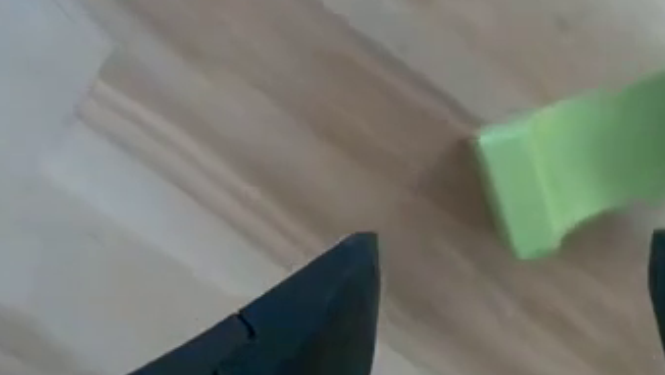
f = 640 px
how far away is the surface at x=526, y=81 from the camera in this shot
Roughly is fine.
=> 16 centimetres, roughly.
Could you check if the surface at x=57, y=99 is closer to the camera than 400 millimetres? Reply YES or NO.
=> YES
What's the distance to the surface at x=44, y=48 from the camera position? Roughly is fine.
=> It's about 17 centimetres away.
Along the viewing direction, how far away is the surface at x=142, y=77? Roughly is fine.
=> Somewhere near 17 centimetres.
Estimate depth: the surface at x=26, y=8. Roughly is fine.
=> It's 17 centimetres away.
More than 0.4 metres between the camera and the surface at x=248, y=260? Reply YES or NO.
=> NO
